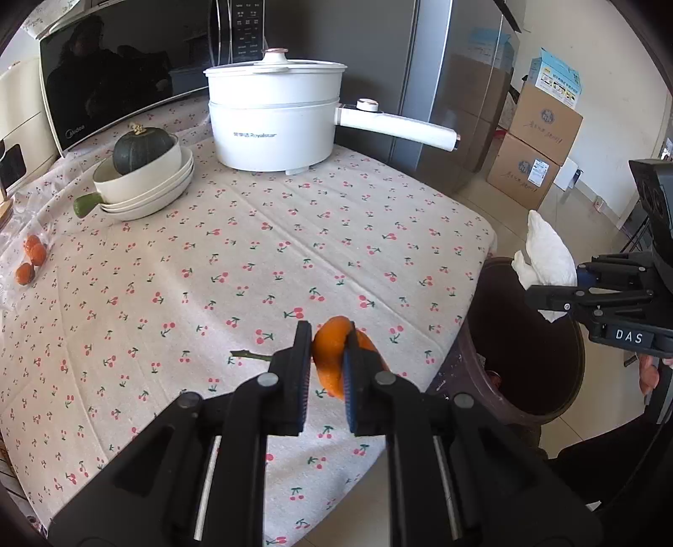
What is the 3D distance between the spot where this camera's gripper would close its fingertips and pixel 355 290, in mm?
120

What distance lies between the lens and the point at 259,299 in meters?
0.234

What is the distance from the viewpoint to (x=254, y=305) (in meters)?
0.229

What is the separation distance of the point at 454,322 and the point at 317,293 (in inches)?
5.42

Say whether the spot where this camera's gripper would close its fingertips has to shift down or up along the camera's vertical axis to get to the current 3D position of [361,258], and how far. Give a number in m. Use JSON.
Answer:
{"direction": "up", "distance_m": 0.042}

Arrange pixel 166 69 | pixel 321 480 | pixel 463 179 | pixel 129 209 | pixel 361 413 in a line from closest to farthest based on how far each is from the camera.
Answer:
1. pixel 361 413
2. pixel 321 480
3. pixel 129 209
4. pixel 166 69
5. pixel 463 179

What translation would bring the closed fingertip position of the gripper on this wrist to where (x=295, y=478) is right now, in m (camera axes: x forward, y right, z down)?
(0.004, -0.021, 0.114)

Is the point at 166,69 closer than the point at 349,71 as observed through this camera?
Yes

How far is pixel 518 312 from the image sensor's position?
0.375 metres

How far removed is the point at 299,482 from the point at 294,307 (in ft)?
0.493

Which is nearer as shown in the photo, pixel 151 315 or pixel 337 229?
pixel 151 315

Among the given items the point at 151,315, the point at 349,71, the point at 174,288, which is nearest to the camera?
the point at 151,315

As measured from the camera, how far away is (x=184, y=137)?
44.3cm

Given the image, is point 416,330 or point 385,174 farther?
point 385,174

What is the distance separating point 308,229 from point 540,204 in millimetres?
1285

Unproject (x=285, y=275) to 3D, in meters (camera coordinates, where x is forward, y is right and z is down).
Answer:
(0.255, -0.039, 0.010)

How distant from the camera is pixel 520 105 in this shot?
75.8 centimetres

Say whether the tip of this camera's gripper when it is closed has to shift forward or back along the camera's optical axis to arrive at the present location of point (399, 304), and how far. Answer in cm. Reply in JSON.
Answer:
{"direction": "forward", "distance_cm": 10.8}

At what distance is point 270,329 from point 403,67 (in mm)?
523

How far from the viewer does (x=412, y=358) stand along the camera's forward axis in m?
0.200

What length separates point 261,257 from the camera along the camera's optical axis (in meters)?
0.269

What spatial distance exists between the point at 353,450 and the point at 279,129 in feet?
1.235

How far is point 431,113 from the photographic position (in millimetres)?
413

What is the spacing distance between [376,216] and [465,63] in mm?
456

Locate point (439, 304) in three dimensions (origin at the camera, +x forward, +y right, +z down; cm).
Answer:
(23.9, 11.5, 3.9)

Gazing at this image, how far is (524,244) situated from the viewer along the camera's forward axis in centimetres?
81.1

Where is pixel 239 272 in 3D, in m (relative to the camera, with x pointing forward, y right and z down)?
(0.254, -0.087, 0.007)
